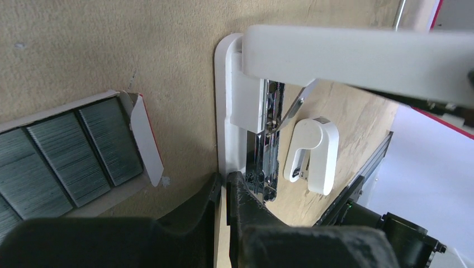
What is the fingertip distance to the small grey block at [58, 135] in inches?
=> From the fingertips, the distance to the small grey block at [58, 135] comes to 3.6 inches.
